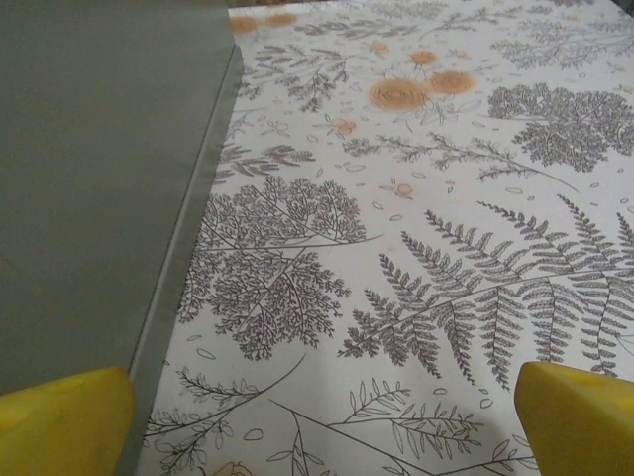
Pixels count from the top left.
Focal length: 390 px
At what distance from the camera does the point at (435, 65) appear?
Options: 12.8 centimeters | 29.3 centimeters | 19.4 centimeters
29.3 centimeters
At what distance from the camera does the point at (350, 166) appear?
Options: 10.9 centimeters | 22.7 centimeters | 2.5 centimeters | 5.2 centimeters
22.7 centimeters
At what distance from the camera does the point at (523, 376) appear?
Options: 21.3 centimeters | 13.9 centimeters | 9.1 centimeters
9.1 centimeters
At what distance from the camera does the point at (189, 362) appear?
Options: 15.8 centimeters | 8.0 centimeters
15.8 centimeters
At what distance from the camera does the point at (367, 377) appear?
Options: 15.2 centimeters | 33.2 centimeters
15.2 centimeters
